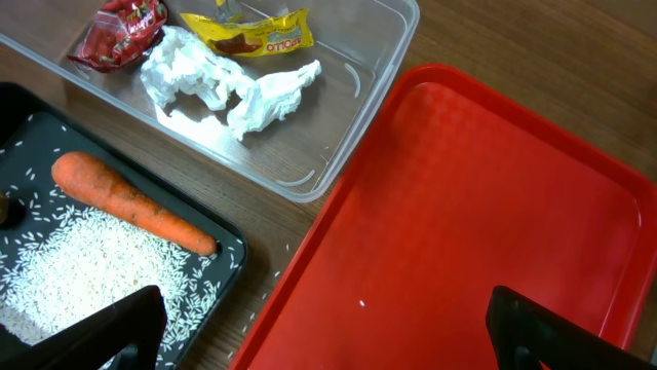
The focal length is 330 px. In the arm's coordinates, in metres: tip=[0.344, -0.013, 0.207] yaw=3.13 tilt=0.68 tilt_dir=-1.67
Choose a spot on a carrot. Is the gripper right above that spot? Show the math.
Carrot: at (85, 178)
Spot straight below the gripper: (309, 274)
Gap right in the image ≈ -0.190 m
Gap up in the image ≈ 0.077 m
Image right, in the arm's axes = (cos(yaw), sin(yaw)) = (cos(3.13), sin(3.13)) = (-1.000, 0.012)
Image up, in the arm's axes = (-sin(yaw), cos(yaw)) = (-0.012, -1.000)
Move = gap right × image right + gap up × image up = -0.190 × (-1.000, 0.012) + 0.077 × (-0.012, -1.000) = (0.189, -0.079) m
Target = tip + move = (0.344, -0.013) + (0.189, -0.079) = (0.533, -0.092) m
Distance to move = √(0.189² + (-0.079)²) = 0.205 m
Lined up (within 0.02 m)? 0.205 ≥ 0.02, so no
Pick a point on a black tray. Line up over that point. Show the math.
Black tray: at (35, 124)
Spot straight below the gripper: (309, 274)
Gap right in the image ≈ -0.266 m
Gap up in the image ≈ 0.135 m
Image right, in the arm's axes = (cos(yaw), sin(yaw)) = (cos(3.13), sin(3.13)) = (-1.000, 0.012)
Image up, in the arm's axes = (-sin(yaw), cos(yaw)) = (-0.012, -1.000)
Move = gap right × image right + gap up × image up = -0.266 × (-1.000, 0.012) + 0.135 × (-0.012, -1.000) = (0.264, -0.138) m
Target = tip + move = (0.344, -0.013) + (0.264, -0.138) = (0.608, -0.151) m
Distance to move = √(0.264² + (-0.138)²) = 0.298 m
Lined up to begin with (within 0.02 m)? 0.298 ≥ 0.02, so no
